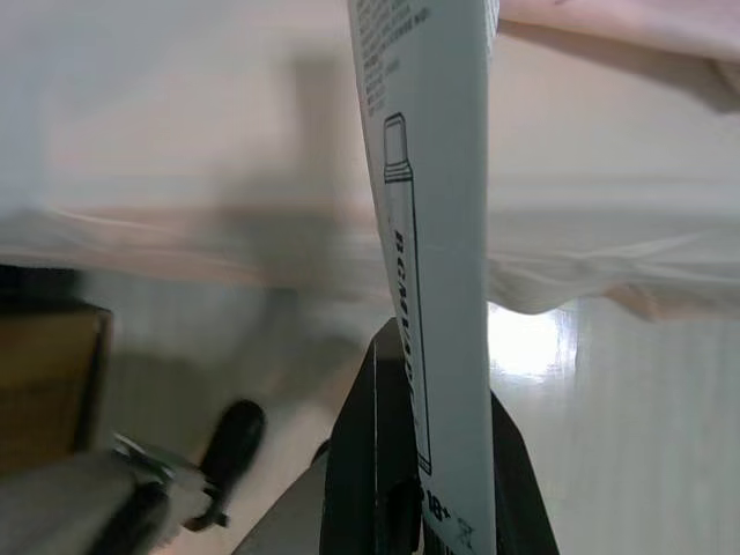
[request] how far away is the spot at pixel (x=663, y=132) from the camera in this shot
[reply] 0.182 m.
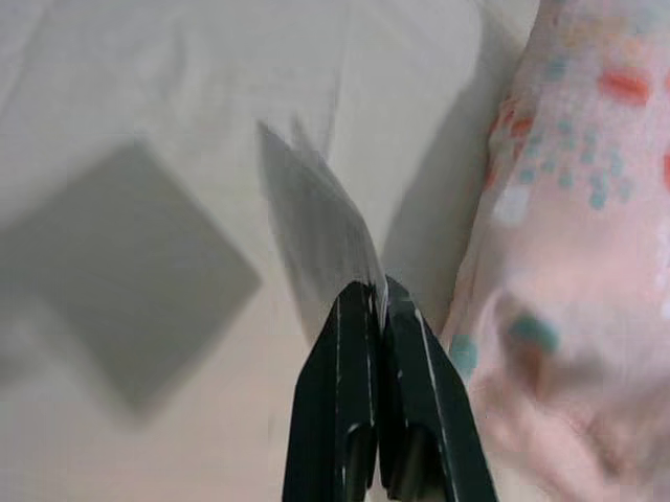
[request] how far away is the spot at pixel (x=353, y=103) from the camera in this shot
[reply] 0.434 m.
